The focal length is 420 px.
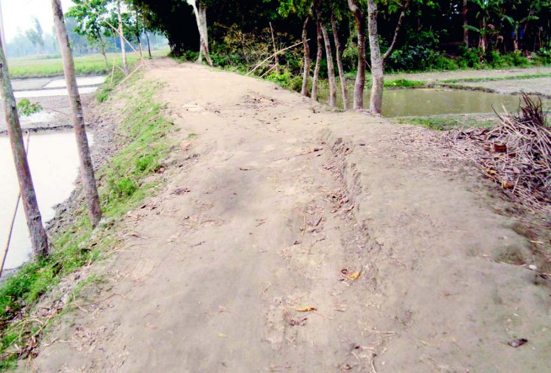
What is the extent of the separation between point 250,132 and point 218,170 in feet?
6.04

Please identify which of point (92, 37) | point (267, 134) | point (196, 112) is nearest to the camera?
point (267, 134)

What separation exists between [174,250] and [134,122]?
25.2 feet

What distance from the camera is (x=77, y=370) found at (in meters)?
3.23

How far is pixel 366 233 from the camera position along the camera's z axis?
3820mm

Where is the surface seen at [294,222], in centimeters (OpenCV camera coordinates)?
(20, 38, 448)

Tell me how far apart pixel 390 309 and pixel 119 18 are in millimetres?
19878

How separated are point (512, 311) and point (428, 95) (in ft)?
54.2

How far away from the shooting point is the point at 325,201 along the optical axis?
4.73m

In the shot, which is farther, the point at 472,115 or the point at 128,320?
the point at 472,115

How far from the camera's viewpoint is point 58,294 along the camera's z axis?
4379 mm

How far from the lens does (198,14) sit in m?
19.9

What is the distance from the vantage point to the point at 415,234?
352 cm

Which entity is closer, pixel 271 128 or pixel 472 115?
pixel 271 128

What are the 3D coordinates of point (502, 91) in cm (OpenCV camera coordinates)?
(938, -394, 1733)

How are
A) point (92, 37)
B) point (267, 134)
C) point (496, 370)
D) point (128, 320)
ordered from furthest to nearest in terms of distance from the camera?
point (92, 37) → point (267, 134) → point (128, 320) → point (496, 370)

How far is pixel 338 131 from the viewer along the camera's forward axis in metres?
6.34

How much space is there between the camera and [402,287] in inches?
122

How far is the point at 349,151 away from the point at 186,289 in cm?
280

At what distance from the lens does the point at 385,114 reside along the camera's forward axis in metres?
14.4

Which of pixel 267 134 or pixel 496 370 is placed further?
pixel 267 134

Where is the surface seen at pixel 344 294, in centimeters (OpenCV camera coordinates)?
(55, 86, 332)

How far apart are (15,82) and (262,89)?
2641 cm
